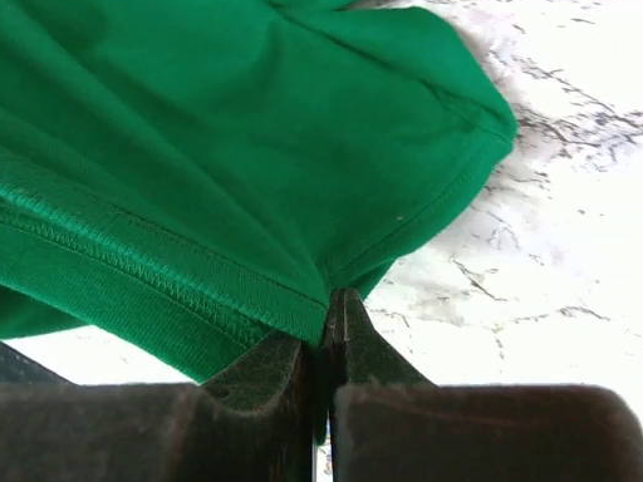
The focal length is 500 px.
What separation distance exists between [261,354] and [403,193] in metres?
0.116

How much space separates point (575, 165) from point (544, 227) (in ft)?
0.089

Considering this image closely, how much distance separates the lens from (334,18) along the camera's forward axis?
0.188 metres

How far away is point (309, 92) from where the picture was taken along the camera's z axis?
19.5 centimetres

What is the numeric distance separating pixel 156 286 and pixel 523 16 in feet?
0.499

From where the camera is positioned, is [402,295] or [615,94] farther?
[402,295]

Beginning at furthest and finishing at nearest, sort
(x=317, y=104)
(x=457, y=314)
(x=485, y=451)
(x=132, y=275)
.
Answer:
(x=457, y=314) → (x=317, y=104) → (x=132, y=275) → (x=485, y=451)

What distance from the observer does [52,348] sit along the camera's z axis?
343mm

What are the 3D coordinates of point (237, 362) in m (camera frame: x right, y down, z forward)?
(-0.015, 0.022, 0.091)

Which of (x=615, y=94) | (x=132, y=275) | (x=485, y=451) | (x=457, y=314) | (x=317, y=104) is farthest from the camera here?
(x=457, y=314)

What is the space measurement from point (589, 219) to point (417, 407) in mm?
179

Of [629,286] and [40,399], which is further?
[629,286]

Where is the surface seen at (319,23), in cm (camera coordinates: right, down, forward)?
(-0.1, -8.4, 19.0)

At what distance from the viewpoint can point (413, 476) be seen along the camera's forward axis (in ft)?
0.101

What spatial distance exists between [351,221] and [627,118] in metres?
0.107

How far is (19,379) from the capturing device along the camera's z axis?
37.4 centimetres

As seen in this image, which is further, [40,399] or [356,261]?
[356,261]

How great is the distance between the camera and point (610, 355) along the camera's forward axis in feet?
0.644

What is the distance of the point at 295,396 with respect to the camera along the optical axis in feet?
0.237

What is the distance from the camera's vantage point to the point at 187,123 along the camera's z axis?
19.4 cm

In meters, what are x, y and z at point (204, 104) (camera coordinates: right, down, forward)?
(-0.046, -0.053, 0.196)

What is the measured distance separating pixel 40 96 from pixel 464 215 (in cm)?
16.2

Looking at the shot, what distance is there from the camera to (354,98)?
193 mm
